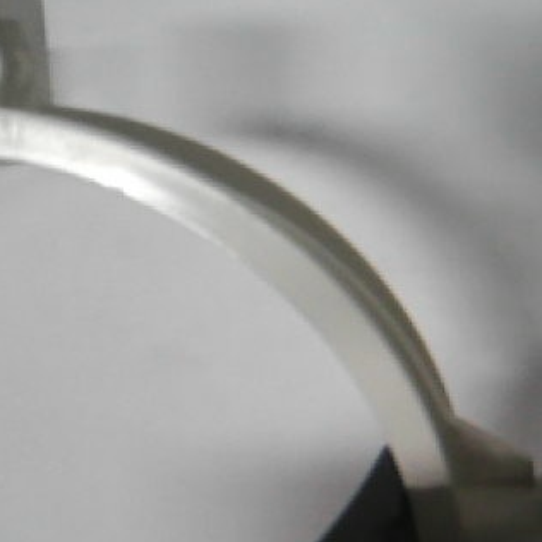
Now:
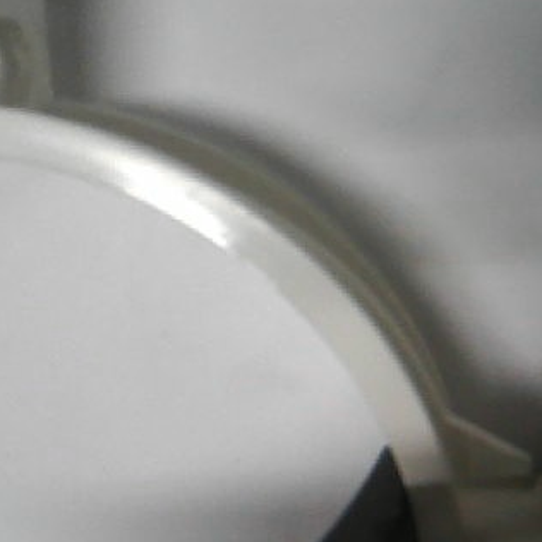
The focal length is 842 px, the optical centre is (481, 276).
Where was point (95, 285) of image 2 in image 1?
[47, 270]
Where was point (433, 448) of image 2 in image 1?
moved
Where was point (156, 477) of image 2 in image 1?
[84, 424]
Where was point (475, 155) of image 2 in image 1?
[341, 191]
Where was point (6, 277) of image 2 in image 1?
out of view
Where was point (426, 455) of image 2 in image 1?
moved
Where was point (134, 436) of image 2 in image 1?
[69, 390]
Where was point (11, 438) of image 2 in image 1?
out of view
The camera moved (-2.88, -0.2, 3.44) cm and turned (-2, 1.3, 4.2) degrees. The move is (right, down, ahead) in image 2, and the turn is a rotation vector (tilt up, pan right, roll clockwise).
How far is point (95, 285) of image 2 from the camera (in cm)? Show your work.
Same point in image 1: (47, 270)
Lens distortion: small
With the camera's turn undone = (47, 270) rotated by (2, -1.3, -4.2) degrees = (22, 273)
Disparity in x = 22 - 95 = -73 px
Pixels from centre = 22 - 481 = -459 px
Depth = (focal length * move right - pixels from centre * move ahead) / disparity = (842 * (-2.88) - (-459) * 3.44) / (-73) = (-2424.96 - (-1578.96)) / (-73) = -846 / (-73) = 11.6 cm
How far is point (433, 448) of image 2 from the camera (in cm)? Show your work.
Same point in image 1: it moved, so can't triangulate
Depth ≈ 10.3 cm
